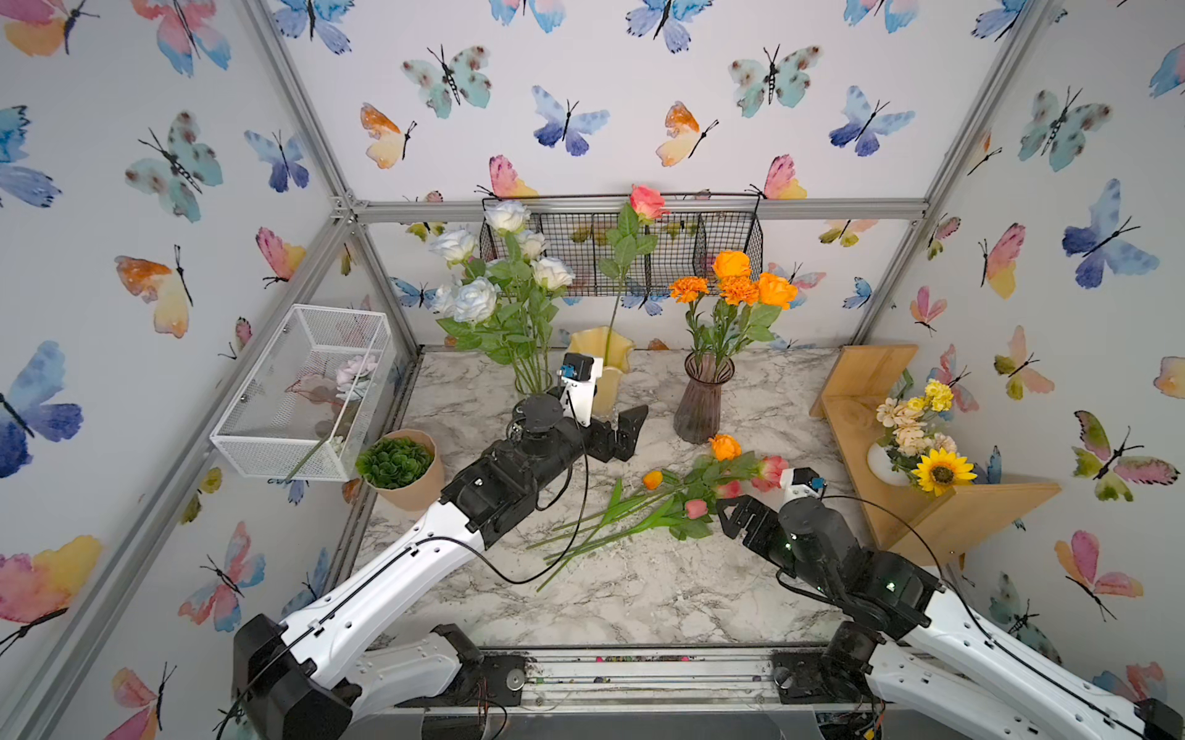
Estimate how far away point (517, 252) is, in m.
0.80
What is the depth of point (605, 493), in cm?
97.1
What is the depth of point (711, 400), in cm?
96.1
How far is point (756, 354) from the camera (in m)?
1.23
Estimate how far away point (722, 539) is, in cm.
90.7
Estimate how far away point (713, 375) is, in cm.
95.0
